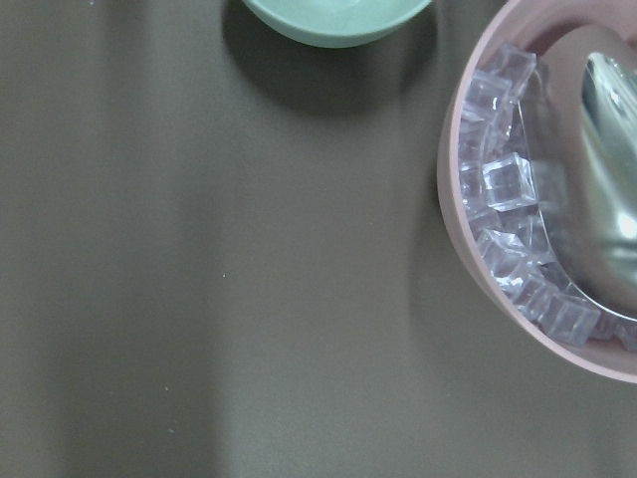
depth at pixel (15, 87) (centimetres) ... 28
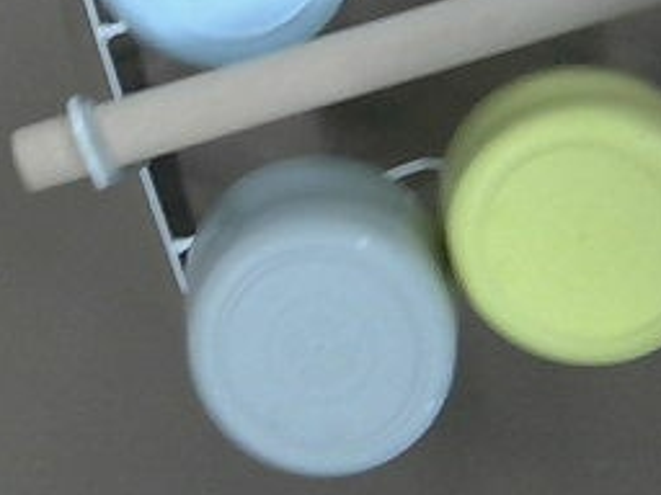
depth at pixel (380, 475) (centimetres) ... 44
